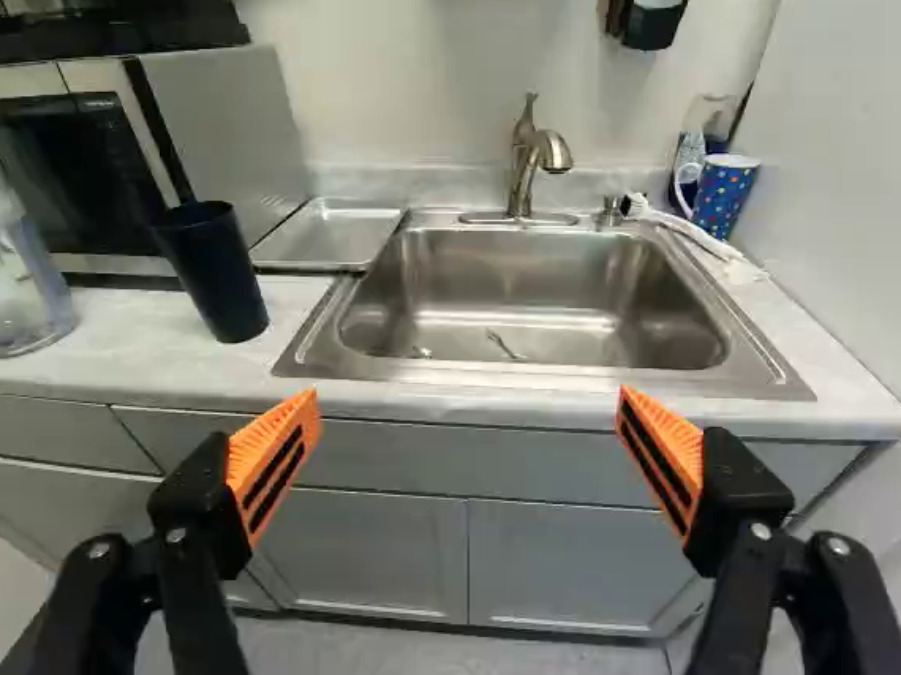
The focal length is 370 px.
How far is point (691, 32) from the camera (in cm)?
64.7
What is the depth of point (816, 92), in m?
0.50
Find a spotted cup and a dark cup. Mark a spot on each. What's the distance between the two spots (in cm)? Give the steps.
Spotted cup: pixel (723, 198), depth ≈ 64.0 cm
Dark cup: pixel (214, 277), depth ≈ 41.3 cm
Offset across the image ≈ 74.4 cm
Depth offset = 64.0 - 41.3 = 22.7 cm
Distance = sqrt(offset across the image^2 + depth offset^2) = sqrt(74.4^2 + 22.7^2) = 77.8 cm
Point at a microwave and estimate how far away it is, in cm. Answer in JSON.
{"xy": [229, 130], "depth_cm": 54.1}
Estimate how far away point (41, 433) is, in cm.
48.7
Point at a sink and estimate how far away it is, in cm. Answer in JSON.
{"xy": [536, 380], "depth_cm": 41.9}
